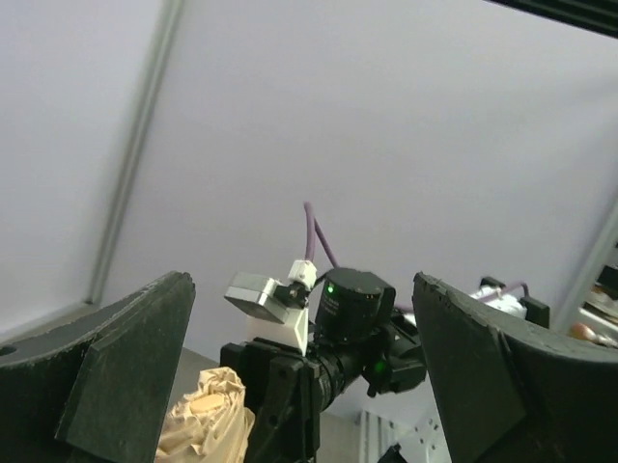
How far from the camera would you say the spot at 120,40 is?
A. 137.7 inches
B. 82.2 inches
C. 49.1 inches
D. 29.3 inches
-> D
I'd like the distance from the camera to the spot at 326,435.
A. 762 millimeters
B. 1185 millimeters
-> A
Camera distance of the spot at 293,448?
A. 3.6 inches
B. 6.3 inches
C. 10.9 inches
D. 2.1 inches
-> C
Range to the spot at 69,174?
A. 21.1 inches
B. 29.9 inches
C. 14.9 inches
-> B
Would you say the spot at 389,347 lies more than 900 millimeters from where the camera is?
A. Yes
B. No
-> B
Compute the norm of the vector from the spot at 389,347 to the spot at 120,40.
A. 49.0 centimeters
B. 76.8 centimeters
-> B
